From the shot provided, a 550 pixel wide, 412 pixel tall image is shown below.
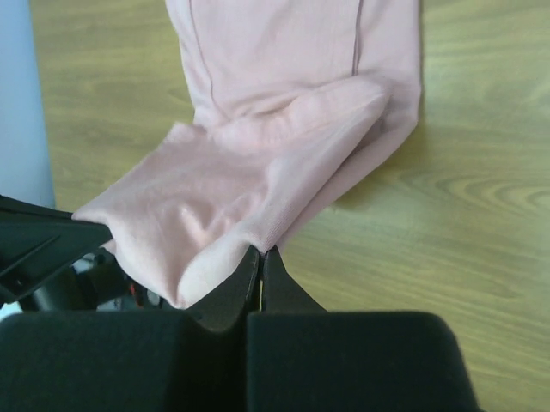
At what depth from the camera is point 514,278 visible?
255 mm

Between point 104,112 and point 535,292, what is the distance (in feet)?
1.847

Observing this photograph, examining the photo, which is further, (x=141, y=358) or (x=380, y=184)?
(x=380, y=184)

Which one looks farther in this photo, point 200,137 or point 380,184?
point 200,137

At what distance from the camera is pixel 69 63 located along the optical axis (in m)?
0.534

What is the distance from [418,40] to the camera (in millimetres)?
259

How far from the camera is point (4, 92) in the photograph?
606mm

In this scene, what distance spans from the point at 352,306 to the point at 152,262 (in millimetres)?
203

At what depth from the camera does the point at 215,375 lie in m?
0.052

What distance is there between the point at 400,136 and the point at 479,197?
3.02 inches

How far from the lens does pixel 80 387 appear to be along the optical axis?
0.097 feet

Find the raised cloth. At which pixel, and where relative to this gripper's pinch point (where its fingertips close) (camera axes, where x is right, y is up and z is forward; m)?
(214, 215), offset (-0.044, 0.013, 0.120)

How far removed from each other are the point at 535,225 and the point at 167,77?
0.409 metres

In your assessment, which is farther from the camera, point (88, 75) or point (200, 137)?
point (88, 75)

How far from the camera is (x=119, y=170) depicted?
51.4 centimetres

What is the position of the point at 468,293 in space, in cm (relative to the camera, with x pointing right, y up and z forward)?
(15.8, -7.1, 27.6)

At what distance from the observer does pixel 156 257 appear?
0.235 metres

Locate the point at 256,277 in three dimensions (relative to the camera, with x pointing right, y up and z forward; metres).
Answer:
(-0.007, -0.022, 0.107)
